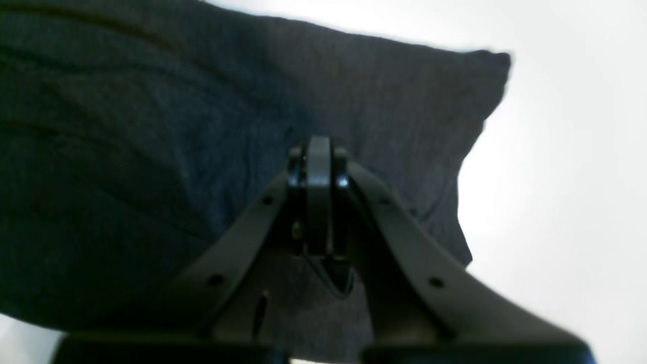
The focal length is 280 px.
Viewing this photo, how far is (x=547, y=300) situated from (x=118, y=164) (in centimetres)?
31.4

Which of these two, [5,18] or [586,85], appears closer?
[5,18]

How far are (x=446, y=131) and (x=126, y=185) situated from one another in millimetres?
199

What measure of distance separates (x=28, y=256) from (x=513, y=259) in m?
0.318

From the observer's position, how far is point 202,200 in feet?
0.526

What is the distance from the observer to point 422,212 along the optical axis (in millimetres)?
182

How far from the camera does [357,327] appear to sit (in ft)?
0.590

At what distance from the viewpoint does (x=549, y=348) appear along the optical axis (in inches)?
1.57

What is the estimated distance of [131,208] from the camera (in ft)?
0.521

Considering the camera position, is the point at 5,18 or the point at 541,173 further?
the point at 541,173

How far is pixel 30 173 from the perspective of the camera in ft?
0.501

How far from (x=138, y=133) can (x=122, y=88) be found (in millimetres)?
27

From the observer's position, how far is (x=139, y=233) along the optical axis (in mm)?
160

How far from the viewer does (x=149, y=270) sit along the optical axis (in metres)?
0.162

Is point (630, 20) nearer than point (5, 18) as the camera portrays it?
No

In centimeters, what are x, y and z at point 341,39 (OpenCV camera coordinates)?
(1.1, -8.9, 17.3)

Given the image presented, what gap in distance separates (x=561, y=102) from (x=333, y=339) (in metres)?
0.234

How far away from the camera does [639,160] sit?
21.5 centimetres

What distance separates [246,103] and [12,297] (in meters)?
0.176

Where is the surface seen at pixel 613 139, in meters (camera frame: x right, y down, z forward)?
(0.224, -0.033, 0.210)

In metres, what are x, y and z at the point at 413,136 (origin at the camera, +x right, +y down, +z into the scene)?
(0.057, -0.030, 0.178)
